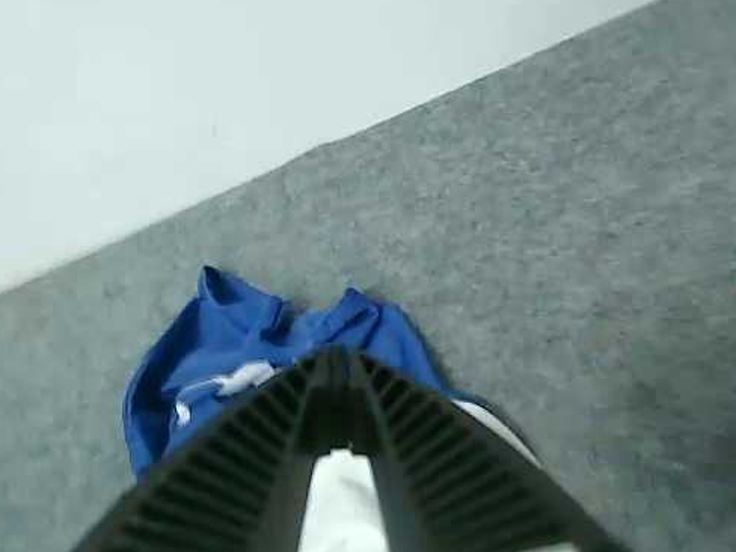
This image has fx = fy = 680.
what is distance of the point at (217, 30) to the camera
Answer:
43.5 centimeters
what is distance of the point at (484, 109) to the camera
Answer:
46.4 centimeters
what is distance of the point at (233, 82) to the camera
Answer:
46.5 centimeters
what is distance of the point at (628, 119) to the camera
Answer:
40.6 centimeters
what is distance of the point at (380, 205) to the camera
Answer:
45.4 centimeters
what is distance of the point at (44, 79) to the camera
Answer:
44.6 centimeters
